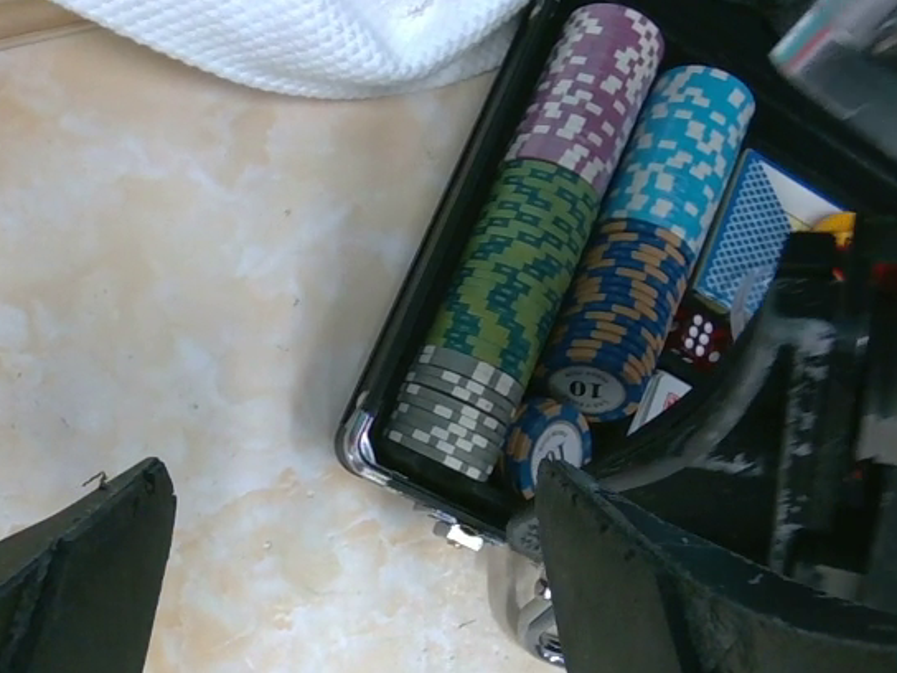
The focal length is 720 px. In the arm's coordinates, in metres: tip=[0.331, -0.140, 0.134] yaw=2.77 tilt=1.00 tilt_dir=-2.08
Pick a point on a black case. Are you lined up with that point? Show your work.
Black case: at (718, 35)
Where the gripper would land if it went straight down: (284, 475)
Error right in the image ≈ 0.155 m
Error up in the image ≈ 0.166 m
Image right, in the arm's axes = (cos(yaw), sin(yaw)) = (cos(2.77), sin(2.77)) = (-0.932, 0.363)
Image up, in the arm's axes = (-sin(yaw), cos(yaw)) = (-0.363, -0.932)
Move = error right × image right + error up × image up = 0.155 × (-0.932, 0.363) + 0.166 × (-0.363, -0.932) = (-0.205, -0.098) m
Goal = tip + move = (0.331, -0.140) + (-0.205, -0.098) = (0.126, -0.238) m
Length of the move = √((-0.205)² + (-0.098)²) = 0.227 m
Lined up (within 0.02 m)? 0.227 ≥ 0.02, so no
